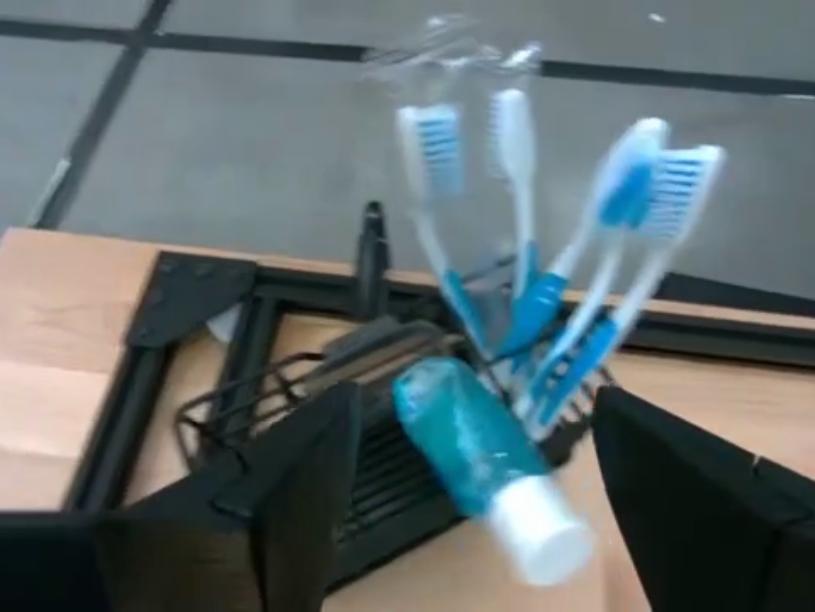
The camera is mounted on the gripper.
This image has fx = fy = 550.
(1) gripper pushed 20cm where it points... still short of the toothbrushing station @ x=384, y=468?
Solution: no
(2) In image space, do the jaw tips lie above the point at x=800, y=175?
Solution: No.
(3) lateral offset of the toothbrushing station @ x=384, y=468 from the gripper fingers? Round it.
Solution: The lateral shift required before the jaws line up with the toothbrushing station @ x=384, y=468 is 3cm to the left.
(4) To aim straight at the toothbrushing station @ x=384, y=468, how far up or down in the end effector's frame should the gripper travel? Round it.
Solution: In tool coordinates, the vertical delta from the gripper's pointing axis to the toothbrushing station @ x=384, y=468 is 11cm down.
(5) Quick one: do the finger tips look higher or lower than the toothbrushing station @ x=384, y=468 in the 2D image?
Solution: In the 2D image, the finger tips appear higher than the toothbrushing station @ x=384, y=468.
